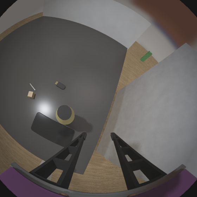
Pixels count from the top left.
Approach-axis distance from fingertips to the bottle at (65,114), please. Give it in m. around 0.019 m
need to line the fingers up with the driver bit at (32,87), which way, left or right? left
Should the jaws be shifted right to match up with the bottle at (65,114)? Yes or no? no
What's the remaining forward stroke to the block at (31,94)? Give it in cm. around 9.7 cm
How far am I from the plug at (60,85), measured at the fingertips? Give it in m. around 0.257 m
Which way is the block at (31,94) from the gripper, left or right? left
